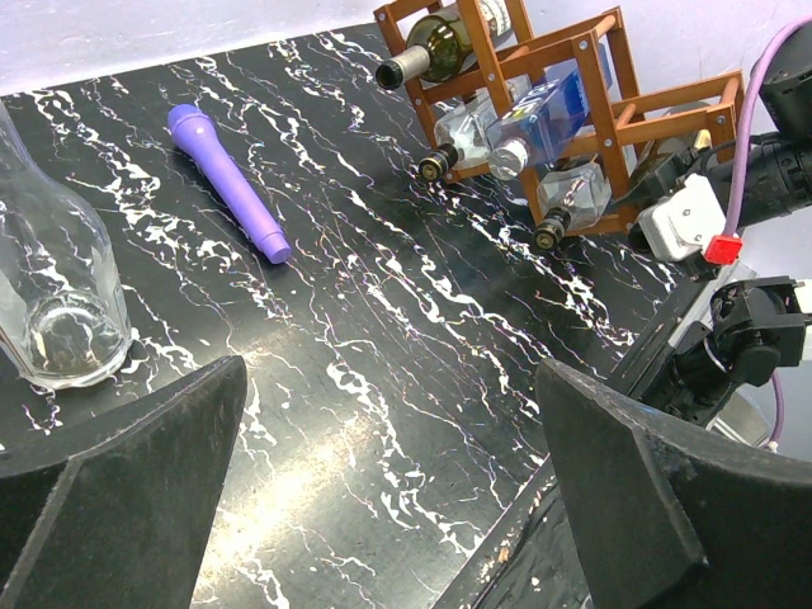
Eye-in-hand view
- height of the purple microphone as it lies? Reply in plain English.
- Its top is 4.5 centimetres up.
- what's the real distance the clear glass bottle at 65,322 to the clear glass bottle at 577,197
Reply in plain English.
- Roughly 51.5 centimetres.
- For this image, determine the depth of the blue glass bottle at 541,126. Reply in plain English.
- About 49.6 centimetres.
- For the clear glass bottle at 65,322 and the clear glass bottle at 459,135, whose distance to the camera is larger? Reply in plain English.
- I think the clear glass bottle at 459,135.
